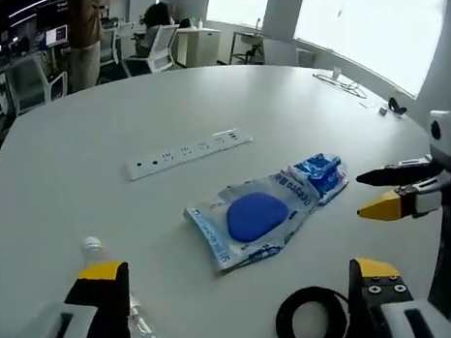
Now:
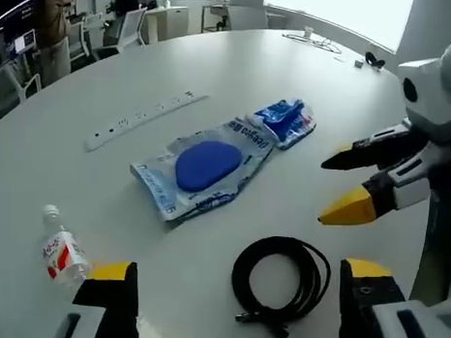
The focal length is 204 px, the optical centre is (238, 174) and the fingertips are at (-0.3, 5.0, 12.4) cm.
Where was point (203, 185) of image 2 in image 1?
[254, 237]
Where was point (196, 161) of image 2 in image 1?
[247, 212]
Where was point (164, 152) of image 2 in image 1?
[215, 199]
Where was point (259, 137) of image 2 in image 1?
[304, 193]
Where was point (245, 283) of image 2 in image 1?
[288, 324]
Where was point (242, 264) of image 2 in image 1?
[286, 309]
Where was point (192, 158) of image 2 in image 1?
[243, 208]
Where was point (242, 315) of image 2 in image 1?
out of view
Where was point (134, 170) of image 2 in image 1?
[188, 215]
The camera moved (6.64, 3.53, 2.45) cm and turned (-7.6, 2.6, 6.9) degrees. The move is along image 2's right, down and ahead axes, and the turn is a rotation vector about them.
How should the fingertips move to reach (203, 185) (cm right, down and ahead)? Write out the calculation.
Match in image 1: (254, 237)
Lens distortion: small
Corrected for the turn = (254, 237) rotated by (7.6, -2.6, -6.9) degrees = (250, 207)
Disparity in x = 250 - 203 = 47 px
Pixels from centre = 250 - 238 = 12 px
Depth = (focal length * move right - pixels from centre * move ahead) / disparity = (204 * 6.64 - 12 * 2.45) / 47 = (1354.56 - 29.4) / 47 = 1325.16 / 47 = 28.2 cm
Right of the camera = (x - centre x) * depth / focal length = (203 - 238) * 28.2 / 204 = -4.8 cm
Down from the camera = (y - centre y) * depth / focal length = (185 - 174) * 28.2 / 204 = 1.5 cm
From the fingertips = (right, down, depth) - fingertips = (-4.8, 1.5, 28.2) - (-0.3, 5.0, 12.4) = (-4.5, -3.5, 15.8) cm
If I closed now, would that point be between the fingertips? no
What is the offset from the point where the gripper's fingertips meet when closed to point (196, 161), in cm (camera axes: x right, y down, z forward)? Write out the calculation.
Match in image 1: (247, 212)
Lens distortion: small
Corrected for the turn = (247, 212) rotated by (7.6, -2.6, -6.9) degrees = (240, 184)
Disparity in x = 240 - 196 = 44 px
Pixels from centre = 240 - 238 = 2 px
Depth = (focal length * move right - pixels from centre * move ahead) / disparity = (204 * 6.64 - 2 * 2.45) / 44 = (1354.56 - 4.9) / 44 = 1349.66 / 44 = 30.7 cm
Right of the camera ≈ -6.4 cm
Down from the camera ≈ -2.1 cm
From the fingertips = (right, down, depth) - fingertips = (-6.4, -2.1, 30.7) - (-0.3, 5.0, 12.4) = (-6.1, -7.1, 18.3) cm
If I closed now, would that point be between the fingertips? no
